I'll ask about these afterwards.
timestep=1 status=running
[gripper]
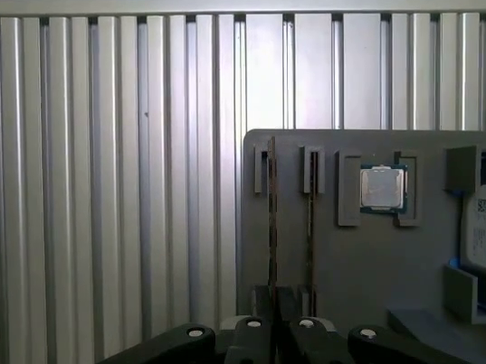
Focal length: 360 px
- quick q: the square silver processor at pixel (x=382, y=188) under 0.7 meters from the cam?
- Yes.
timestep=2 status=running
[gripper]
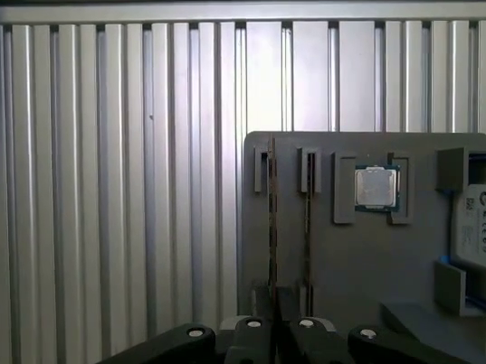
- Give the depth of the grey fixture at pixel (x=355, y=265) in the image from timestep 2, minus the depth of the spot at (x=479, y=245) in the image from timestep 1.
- 0.042 meters.
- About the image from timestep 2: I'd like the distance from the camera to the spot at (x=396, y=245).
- Approximately 0.294 meters.
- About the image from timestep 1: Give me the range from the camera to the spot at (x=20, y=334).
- Approximately 0.292 meters.
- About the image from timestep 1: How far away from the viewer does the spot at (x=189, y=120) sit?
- Approximately 0.288 meters.
